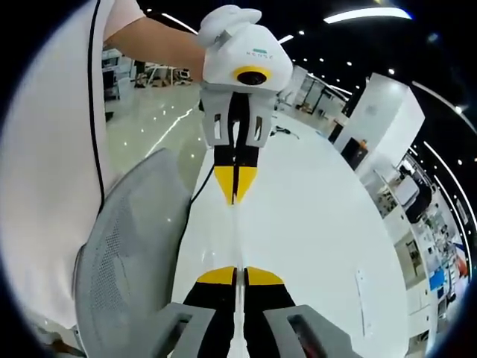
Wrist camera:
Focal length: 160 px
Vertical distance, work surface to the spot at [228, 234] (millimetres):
0
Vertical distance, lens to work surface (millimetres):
336
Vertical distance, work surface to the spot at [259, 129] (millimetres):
280
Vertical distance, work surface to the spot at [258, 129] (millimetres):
279
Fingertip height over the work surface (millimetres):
216
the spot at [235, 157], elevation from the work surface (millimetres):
245
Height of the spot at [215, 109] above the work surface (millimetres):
289
